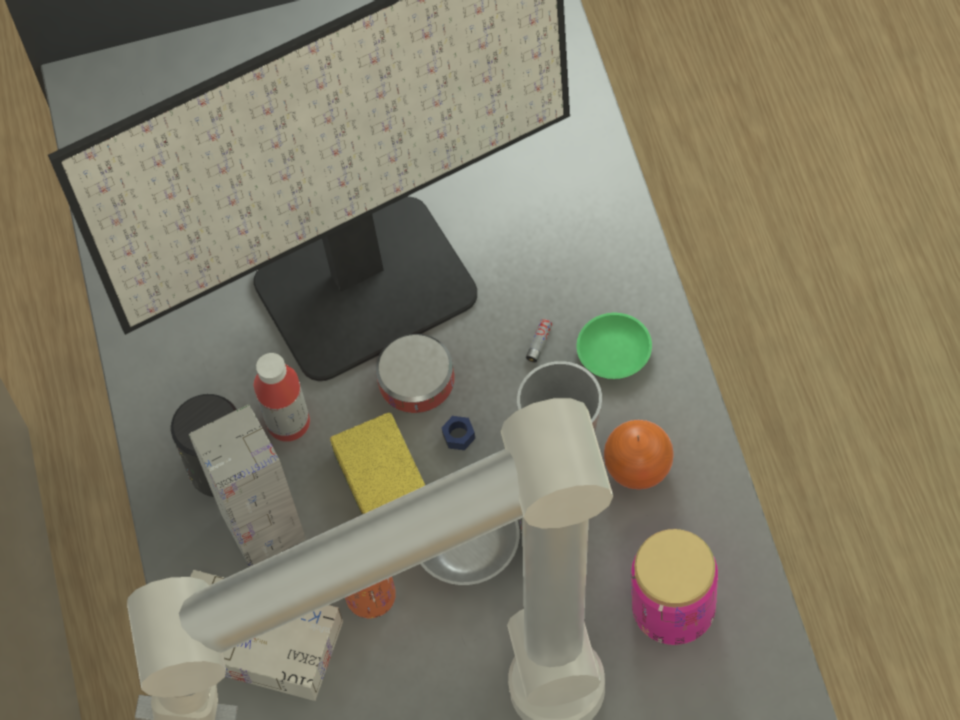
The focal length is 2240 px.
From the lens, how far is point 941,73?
3701 mm

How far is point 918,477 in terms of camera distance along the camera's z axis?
3358 mm

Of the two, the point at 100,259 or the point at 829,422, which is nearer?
the point at 100,259

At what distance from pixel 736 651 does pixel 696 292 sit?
1.298 meters

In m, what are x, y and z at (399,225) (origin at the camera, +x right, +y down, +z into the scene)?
(-0.092, -0.154, 2.566)

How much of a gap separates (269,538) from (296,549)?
1.477 feet

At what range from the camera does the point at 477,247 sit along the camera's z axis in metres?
2.557

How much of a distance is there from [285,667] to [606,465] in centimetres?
40.0

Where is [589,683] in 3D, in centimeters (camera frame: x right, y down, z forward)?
(10.7, 31.7, 218.8)

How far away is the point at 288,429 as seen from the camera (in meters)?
2.430

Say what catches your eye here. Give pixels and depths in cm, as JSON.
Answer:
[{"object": "nut", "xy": [456, 424], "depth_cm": 244.0}, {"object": "battery", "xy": [539, 340], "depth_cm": 247.8}]

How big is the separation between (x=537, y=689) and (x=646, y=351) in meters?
0.460

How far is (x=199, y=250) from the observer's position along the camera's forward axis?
2.306 metres

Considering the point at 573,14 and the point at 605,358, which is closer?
the point at 605,358

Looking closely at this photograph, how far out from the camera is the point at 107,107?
8.811ft

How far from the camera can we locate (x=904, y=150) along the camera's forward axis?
11.925 feet

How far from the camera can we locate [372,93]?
223.7 centimetres

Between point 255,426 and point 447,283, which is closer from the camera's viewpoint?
point 255,426
